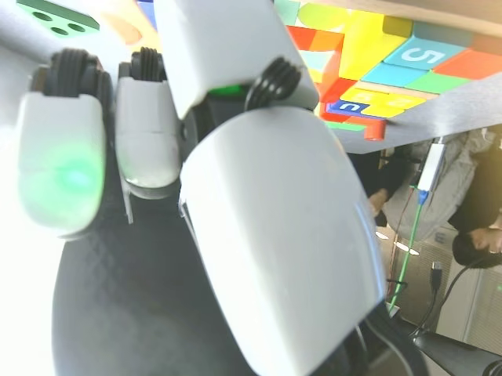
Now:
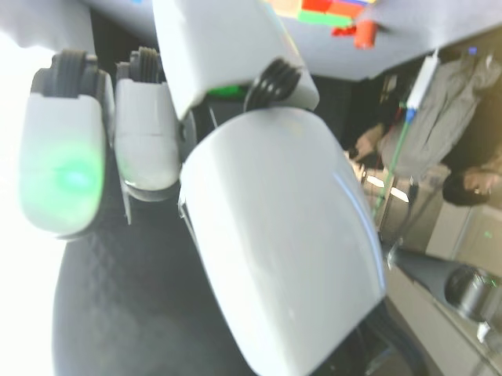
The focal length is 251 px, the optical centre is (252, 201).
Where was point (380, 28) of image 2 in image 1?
[388, 123]
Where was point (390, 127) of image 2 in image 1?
[393, 192]
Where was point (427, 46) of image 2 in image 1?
[432, 135]
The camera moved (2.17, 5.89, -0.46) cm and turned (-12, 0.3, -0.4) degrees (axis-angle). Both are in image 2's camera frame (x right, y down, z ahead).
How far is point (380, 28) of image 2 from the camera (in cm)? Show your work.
Same point in image 1: (388, 123)
Lens distortion: too large to triangulate
Depth by eye ~ 35.6 cm
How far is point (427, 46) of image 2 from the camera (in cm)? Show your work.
Same point in image 1: (432, 135)
Lens distortion: too large to triangulate
Depth by eye ~ 38.8 cm
